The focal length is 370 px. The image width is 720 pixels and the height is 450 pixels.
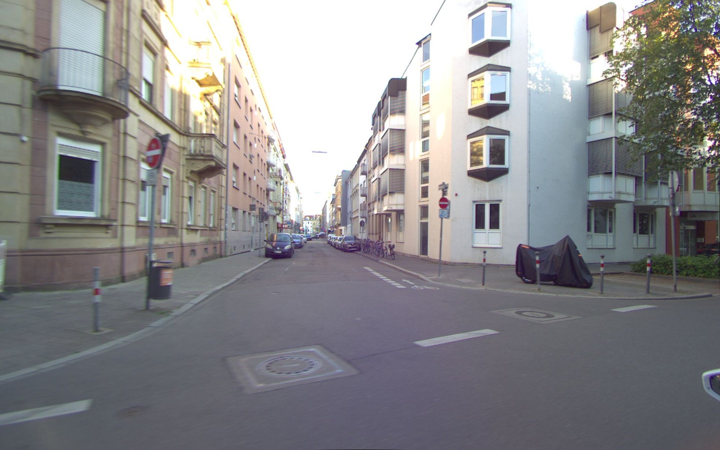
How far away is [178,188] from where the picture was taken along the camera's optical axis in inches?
571

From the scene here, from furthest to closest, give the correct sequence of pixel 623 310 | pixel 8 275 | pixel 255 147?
pixel 255 147 > pixel 8 275 > pixel 623 310

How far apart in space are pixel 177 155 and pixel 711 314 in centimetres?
1636

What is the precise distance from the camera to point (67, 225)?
28.4 ft

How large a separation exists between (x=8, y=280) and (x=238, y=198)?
1841 centimetres

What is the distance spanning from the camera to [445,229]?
18559 millimetres

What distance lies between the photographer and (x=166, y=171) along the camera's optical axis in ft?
45.5

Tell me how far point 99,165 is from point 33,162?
1374 millimetres

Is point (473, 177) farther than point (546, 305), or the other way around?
point (473, 177)

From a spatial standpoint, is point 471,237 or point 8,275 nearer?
point 8,275

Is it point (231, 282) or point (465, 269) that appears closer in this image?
point (231, 282)

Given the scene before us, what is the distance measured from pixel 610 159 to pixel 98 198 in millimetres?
20833

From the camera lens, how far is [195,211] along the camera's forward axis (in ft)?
54.0

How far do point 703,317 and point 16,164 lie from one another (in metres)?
14.1

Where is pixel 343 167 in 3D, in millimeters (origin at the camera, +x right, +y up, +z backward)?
(-3847, 11484, -73206)

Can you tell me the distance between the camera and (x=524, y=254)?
1181 centimetres

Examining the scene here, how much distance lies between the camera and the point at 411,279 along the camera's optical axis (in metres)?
12.2

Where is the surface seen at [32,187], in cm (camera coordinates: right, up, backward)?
(-734, 85, -821)

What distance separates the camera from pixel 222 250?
2137cm

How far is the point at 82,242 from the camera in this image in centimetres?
887

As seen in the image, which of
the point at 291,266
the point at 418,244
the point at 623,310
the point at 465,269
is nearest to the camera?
the point at 623,310

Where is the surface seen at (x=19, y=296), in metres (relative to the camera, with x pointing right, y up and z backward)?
(-6.82, -1.31, -7.33)

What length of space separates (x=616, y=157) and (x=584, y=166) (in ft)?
4.63
